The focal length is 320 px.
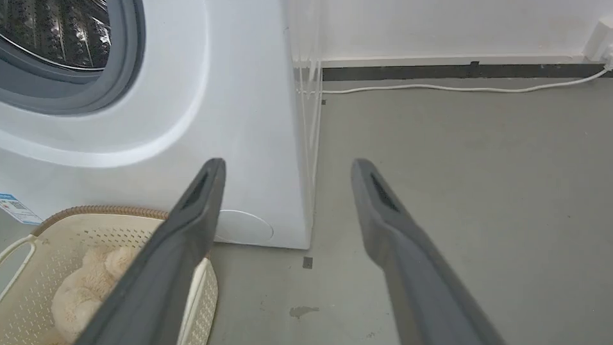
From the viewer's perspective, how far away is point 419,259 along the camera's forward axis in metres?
0.075

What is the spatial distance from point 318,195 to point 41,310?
507mm

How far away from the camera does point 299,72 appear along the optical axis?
31.4cm

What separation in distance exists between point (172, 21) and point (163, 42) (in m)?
0.025

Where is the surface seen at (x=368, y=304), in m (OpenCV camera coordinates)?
(0.096, 0.207, 0.516)

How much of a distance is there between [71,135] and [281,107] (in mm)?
310

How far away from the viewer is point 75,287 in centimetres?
43.3

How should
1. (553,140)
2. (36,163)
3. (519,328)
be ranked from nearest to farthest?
(36,163) → (519,328) → (553,140)

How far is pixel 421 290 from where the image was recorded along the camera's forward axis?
0.069 m

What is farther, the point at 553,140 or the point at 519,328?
the point at 553,140

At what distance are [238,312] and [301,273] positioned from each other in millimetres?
122

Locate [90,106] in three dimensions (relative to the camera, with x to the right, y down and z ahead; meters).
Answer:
(-0.263, -0.079, 0.353)

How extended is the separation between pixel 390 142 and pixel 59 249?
0.677 meters

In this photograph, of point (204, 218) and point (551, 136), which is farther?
point (551, 136)

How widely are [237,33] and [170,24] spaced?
0.072 meters

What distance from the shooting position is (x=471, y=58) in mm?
794

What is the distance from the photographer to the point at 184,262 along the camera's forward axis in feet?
0.249

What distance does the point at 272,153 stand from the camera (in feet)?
1.178

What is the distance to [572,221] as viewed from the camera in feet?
1.914

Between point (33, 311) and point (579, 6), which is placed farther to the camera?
point (579, 6)

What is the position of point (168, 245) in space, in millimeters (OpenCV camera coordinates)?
(-34, 18, 75)

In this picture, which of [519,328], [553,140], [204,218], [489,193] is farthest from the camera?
[553,140]

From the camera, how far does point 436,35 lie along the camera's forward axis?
767 mm
